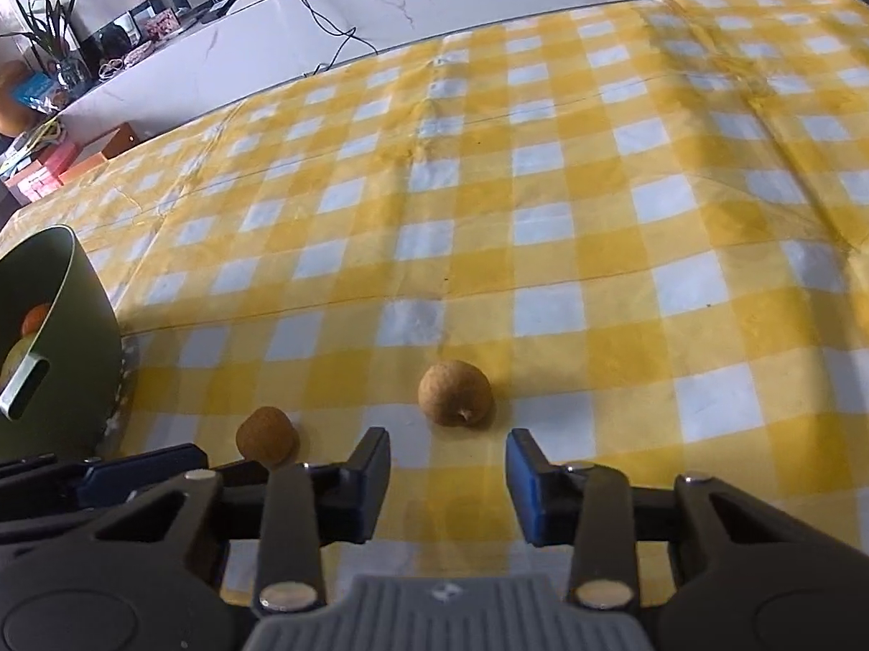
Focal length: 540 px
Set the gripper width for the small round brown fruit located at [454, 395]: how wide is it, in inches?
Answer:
My estimate is 1.1in.
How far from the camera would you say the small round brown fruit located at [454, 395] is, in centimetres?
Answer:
Estimated at 19.2cm.
